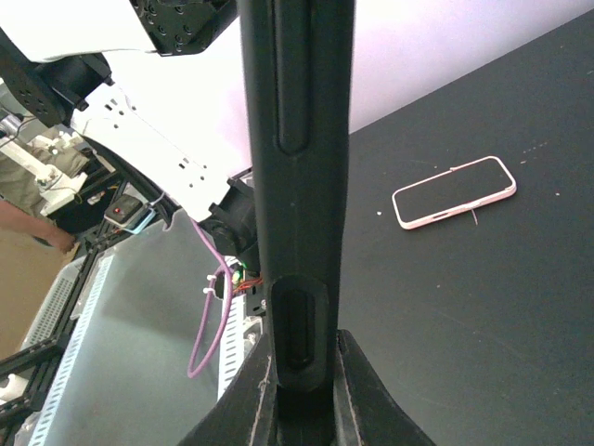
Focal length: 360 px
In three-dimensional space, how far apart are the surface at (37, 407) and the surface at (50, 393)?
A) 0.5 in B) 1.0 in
B) 1.0 in
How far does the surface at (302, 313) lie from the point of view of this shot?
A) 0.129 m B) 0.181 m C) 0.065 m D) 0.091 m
C) 0.065 m
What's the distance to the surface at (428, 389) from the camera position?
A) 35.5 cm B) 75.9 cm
A) 35.5 cm
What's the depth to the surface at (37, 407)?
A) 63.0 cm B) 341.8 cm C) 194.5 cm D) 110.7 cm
A) 63.0 cm
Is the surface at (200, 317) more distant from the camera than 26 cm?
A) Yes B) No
A) Yes
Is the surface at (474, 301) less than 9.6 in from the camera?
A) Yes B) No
B) No
